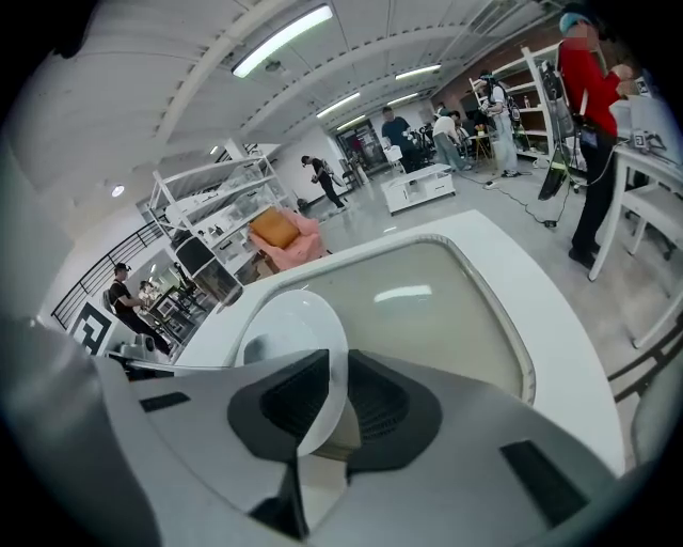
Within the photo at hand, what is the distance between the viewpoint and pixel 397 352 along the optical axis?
5.22 inches

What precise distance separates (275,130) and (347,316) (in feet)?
17.995

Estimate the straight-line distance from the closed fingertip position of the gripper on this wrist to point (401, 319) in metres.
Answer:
0.085

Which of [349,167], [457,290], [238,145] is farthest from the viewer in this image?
[349,167]

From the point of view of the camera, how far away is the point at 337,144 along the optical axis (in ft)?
15.860

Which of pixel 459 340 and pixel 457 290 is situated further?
pixel 457 290

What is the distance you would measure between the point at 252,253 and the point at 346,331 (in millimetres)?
2159

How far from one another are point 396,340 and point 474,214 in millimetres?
254

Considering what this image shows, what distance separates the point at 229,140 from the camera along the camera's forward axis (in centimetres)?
230.6

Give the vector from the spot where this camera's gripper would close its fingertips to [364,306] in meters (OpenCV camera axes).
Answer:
(0.036, -0.009, 0.089)

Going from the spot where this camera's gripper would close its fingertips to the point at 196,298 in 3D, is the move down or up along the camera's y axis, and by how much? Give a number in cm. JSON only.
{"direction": "down", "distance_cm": 69.1}

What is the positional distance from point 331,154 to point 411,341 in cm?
627.7

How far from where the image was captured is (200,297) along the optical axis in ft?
11.390

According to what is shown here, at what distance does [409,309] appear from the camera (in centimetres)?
16.1

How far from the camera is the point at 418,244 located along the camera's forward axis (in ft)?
0.776

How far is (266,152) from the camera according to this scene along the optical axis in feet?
13.992

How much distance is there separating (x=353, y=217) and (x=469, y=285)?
10.342 feet

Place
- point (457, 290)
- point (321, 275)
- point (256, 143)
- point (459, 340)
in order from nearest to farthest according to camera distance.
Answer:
1. point (459, 340)
2. point (457, 290)
3. point (321, 275)
4. point (256, 143)

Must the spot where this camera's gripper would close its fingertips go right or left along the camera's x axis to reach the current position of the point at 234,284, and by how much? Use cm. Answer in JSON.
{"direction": "left", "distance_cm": 32.0}

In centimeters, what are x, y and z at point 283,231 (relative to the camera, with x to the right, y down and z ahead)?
(-68.9, -46.4, 183.1)

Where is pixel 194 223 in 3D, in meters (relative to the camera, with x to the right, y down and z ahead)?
(-1.972, -0.626, 1.686)

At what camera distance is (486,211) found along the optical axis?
133.9 cm

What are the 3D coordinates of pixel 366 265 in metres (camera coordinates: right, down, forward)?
(0.041, -0.008, 0.261)

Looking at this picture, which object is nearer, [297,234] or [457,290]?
[457,290]

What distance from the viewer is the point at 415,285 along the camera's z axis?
7.12 inches

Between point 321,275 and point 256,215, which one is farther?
point 256,215

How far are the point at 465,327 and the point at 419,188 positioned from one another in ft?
8.128
